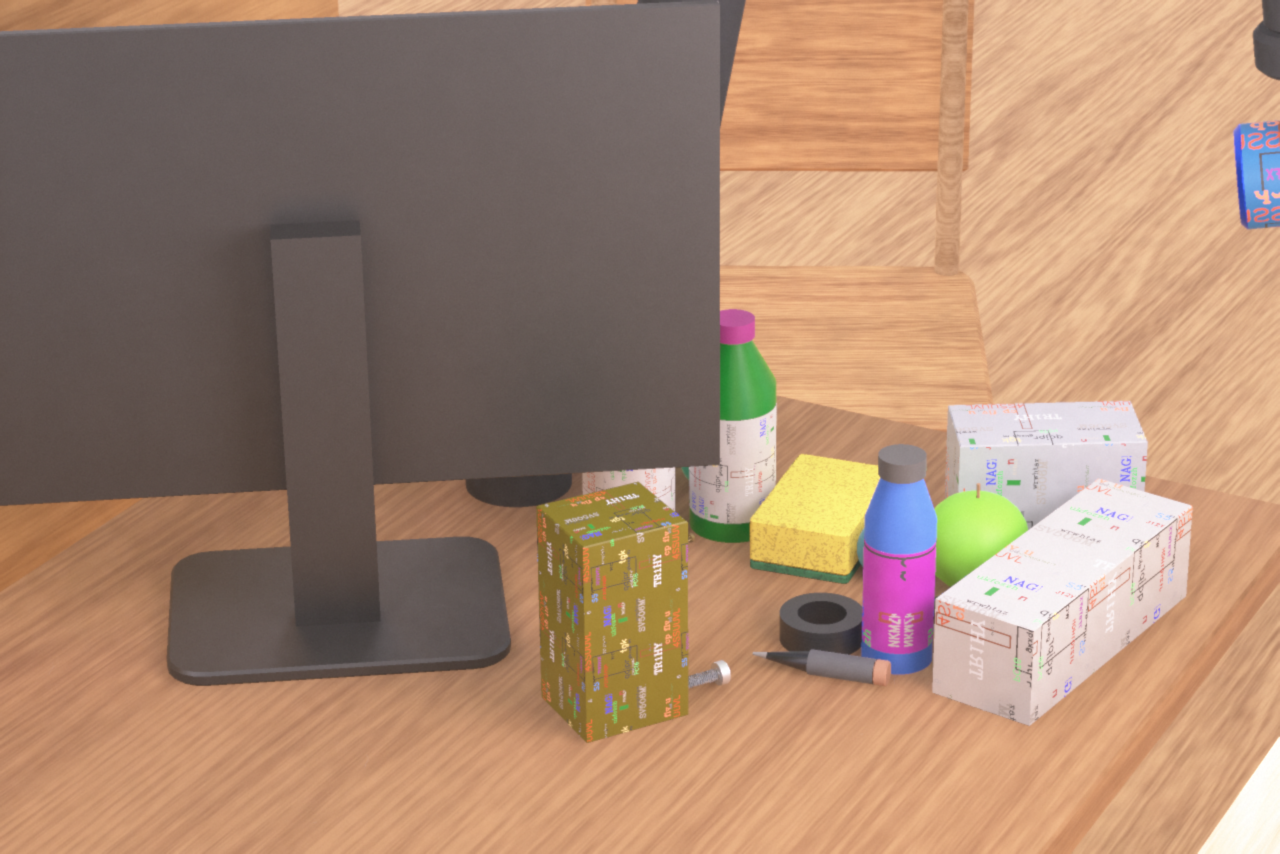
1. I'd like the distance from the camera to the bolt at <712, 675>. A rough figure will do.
2.0 m
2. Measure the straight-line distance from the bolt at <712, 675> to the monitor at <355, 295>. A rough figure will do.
0.3 m
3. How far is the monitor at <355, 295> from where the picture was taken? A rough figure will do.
2.0 m
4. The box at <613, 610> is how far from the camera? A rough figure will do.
1.9 m
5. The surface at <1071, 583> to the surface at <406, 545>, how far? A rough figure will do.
0.5 m
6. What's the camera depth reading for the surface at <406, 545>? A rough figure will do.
2.1 m
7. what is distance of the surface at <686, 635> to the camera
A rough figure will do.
1.9 m
